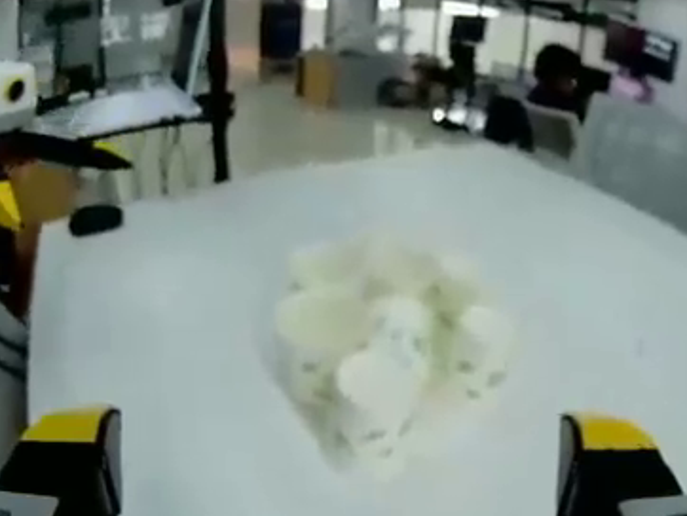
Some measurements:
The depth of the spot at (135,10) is 4252 mm.
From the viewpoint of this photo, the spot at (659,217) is 786 mm away.
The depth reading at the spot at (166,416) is 304 mm.
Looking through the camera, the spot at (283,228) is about 609 mm away.
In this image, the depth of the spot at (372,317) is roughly 348 mm.
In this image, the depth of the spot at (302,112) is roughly 4715 mm.
